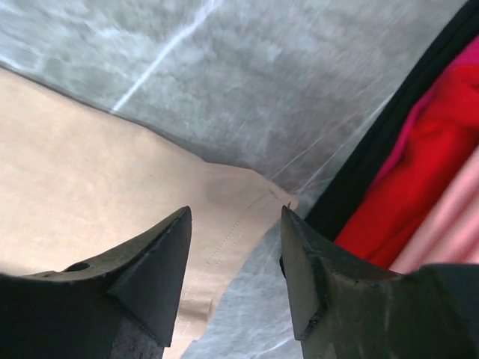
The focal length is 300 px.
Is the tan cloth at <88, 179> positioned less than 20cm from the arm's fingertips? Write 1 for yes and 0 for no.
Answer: 1
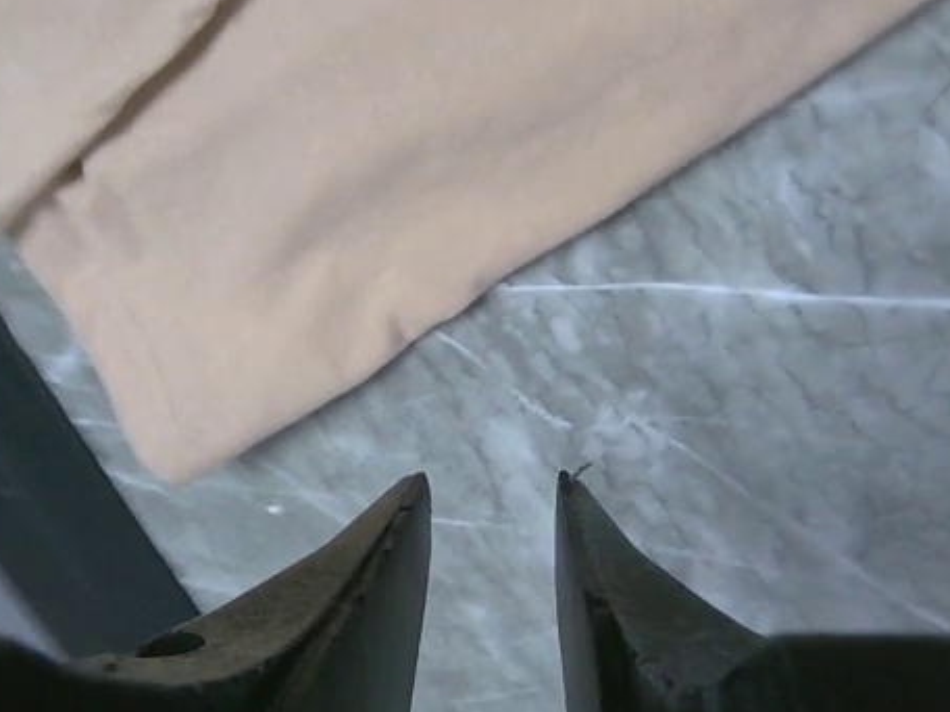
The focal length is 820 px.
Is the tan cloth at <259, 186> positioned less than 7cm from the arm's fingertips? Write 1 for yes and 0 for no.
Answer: 0
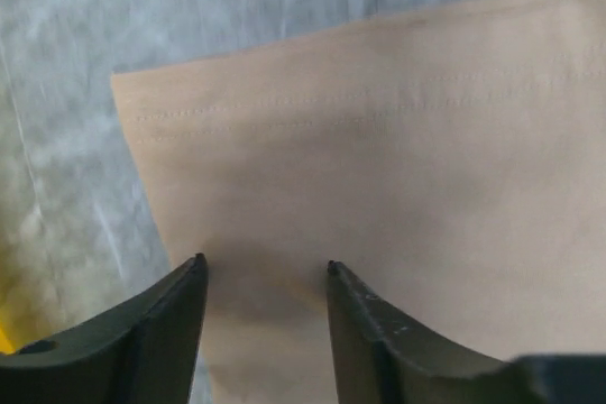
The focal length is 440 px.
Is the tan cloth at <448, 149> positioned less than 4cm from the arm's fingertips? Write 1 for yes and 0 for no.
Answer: 0
